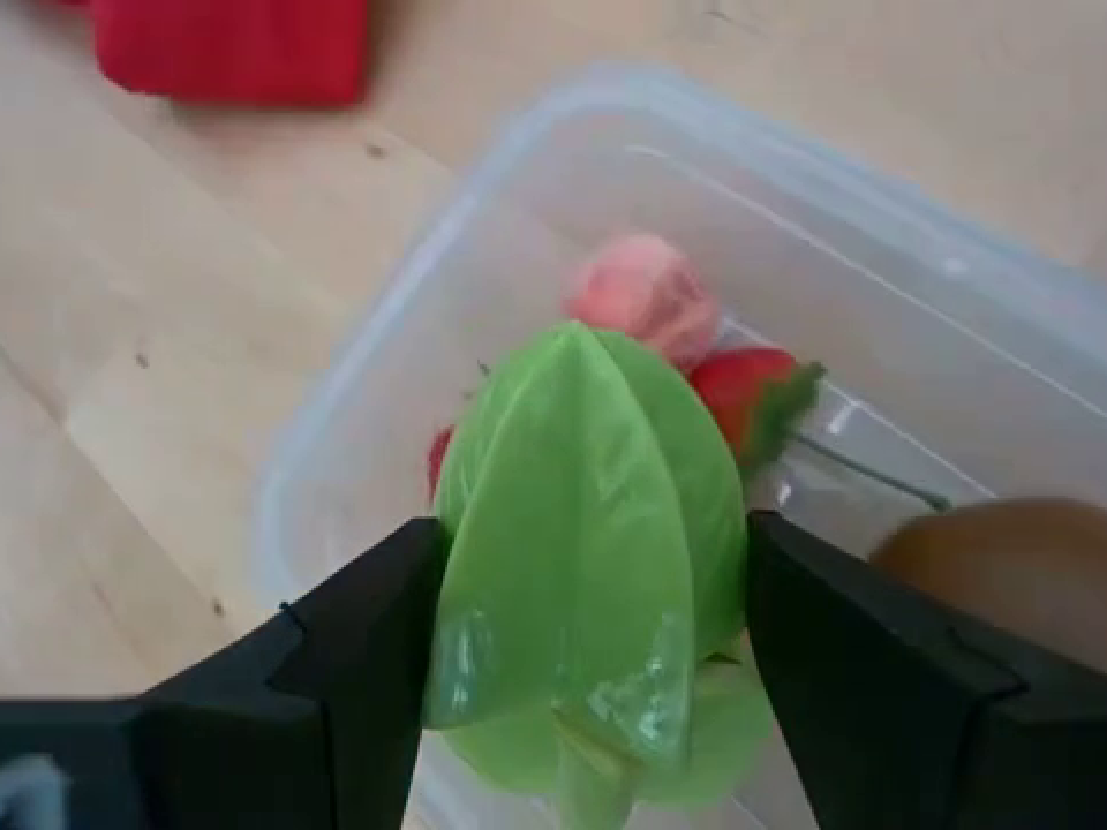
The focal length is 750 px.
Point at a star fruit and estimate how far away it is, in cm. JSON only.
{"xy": [589, 554], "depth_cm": 9.2}
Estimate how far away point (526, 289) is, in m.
0.189
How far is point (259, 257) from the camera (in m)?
0.226
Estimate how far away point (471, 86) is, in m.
0.205
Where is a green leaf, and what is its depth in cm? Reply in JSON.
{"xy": [778, 416], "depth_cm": 15.1}
